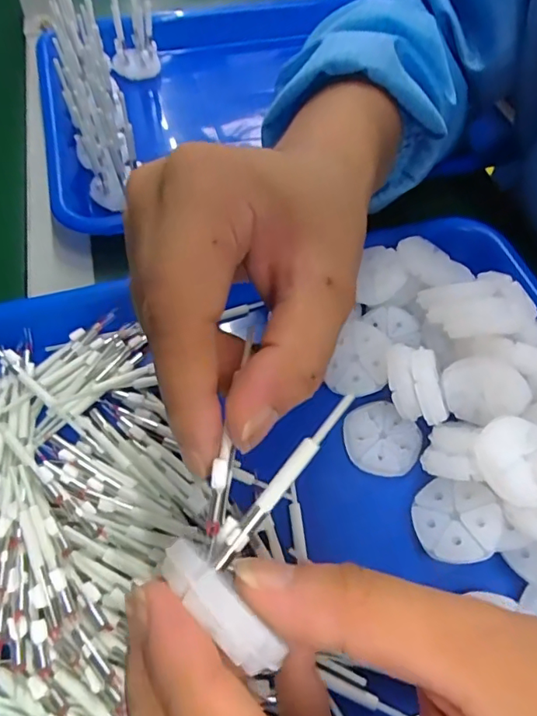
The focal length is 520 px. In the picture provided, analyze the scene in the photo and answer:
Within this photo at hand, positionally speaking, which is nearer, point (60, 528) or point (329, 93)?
point (60, 528)

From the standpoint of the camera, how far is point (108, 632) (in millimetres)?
200

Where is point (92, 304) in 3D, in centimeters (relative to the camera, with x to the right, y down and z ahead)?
(-9.6, -3.0, 27.9)

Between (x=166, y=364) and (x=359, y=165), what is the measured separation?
130 millimetres

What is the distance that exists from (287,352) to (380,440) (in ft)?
0.421

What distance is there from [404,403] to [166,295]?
0.156 metres

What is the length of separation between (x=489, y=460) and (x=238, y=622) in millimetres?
152

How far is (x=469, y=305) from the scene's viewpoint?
250 mm

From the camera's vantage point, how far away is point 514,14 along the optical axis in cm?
27.2

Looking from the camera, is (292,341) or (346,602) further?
(292,341)

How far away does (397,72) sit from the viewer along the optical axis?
0.829 ft

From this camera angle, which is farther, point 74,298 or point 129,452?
point 74,298

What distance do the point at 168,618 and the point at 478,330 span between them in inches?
7.35

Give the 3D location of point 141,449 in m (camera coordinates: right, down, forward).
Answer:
(-0.061, 0.043, 0.249)

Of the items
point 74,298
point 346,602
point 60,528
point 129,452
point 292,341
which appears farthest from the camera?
point 74,298

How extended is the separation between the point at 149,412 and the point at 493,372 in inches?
6.55

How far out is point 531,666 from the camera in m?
0.124

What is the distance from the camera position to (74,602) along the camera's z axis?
20.3cm

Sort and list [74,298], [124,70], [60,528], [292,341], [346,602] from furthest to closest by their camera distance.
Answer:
1. [124,70]
2. [74,298]
3. [60,528]
4. [292,341]
5. [346,602]

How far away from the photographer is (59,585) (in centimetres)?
20.2

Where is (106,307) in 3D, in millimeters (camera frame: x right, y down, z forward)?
(-89, -28, 282)

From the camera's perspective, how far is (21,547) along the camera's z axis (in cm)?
21.4

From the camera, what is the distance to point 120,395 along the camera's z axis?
260 millimetres
